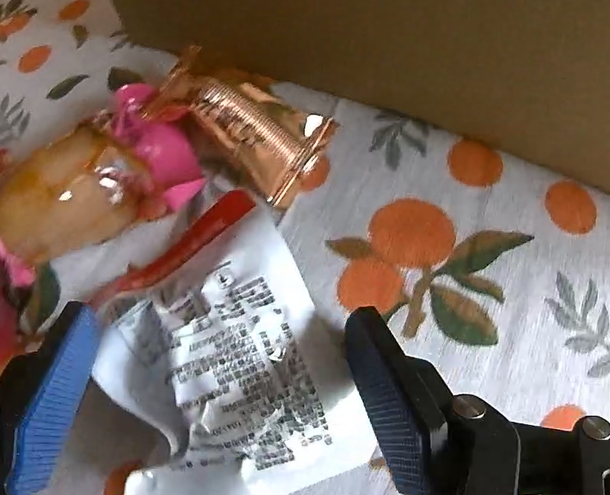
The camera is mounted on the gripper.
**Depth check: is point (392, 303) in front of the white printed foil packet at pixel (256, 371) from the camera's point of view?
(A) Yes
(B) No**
B

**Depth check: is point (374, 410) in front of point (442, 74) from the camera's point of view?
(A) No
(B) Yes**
B

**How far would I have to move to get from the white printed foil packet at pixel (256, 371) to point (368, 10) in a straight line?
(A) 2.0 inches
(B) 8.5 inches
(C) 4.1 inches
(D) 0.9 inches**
C

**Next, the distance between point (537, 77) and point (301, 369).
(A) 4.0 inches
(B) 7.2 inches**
A

